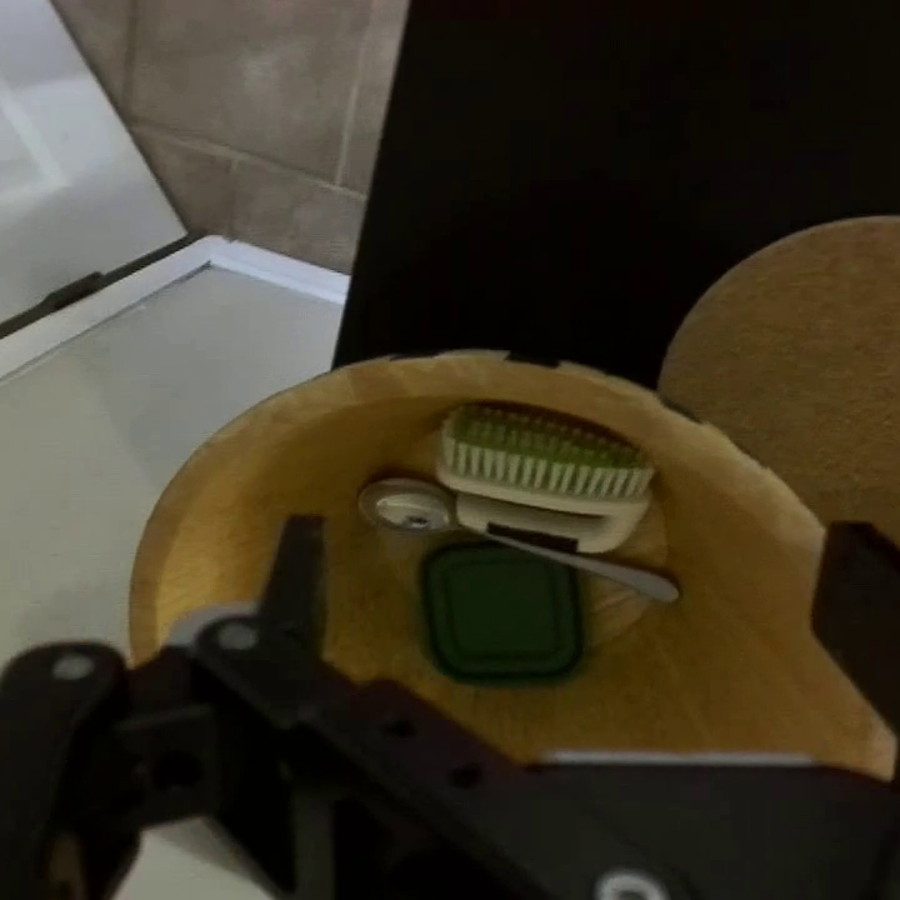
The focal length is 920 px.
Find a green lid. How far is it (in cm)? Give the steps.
Location: (498, 591)
Endpoints: (426, 615), (579, 610)
Apparent size = √((579 - 426)² + (615 - 610)²) = 153 px
Real size ≈ 8.3 cm
Distance = focal length · real size / apparent size = 920 · 8.3 / 153 = 49.9 cm
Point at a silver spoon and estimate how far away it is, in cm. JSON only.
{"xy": [404, 504], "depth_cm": 48.5}
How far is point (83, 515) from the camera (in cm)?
72.9
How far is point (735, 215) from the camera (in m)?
0.407
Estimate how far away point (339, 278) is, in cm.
122.8
